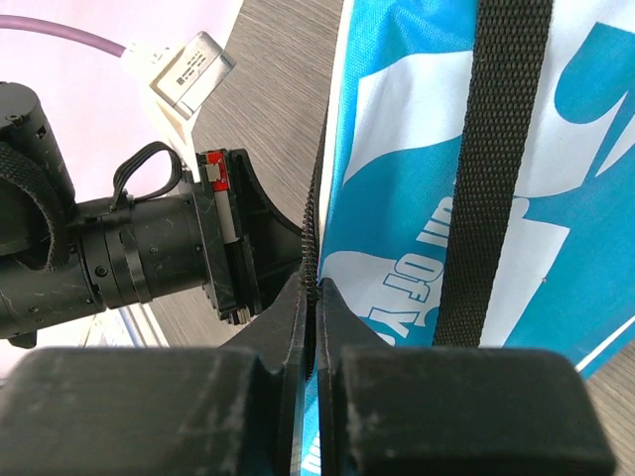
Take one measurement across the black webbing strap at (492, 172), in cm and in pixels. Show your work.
Physical span ≈ 2.1 cm
Opposite edges: (459, 168), (517, 175)
Span in pixels = √((517 − 459)² + (175 − 168)²) = 58 px
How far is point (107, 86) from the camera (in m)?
0.449
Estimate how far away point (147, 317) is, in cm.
51.4
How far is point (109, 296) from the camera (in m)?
0.198
